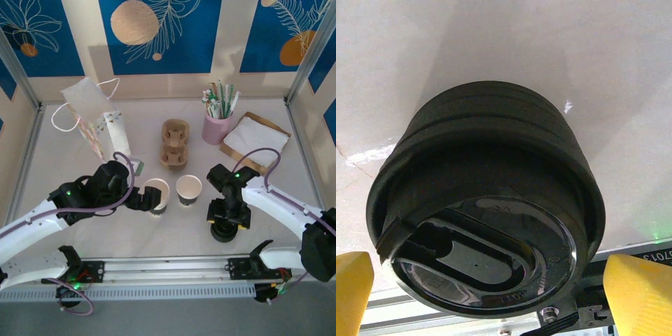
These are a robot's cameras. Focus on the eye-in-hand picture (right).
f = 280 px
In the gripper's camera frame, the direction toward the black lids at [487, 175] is up.
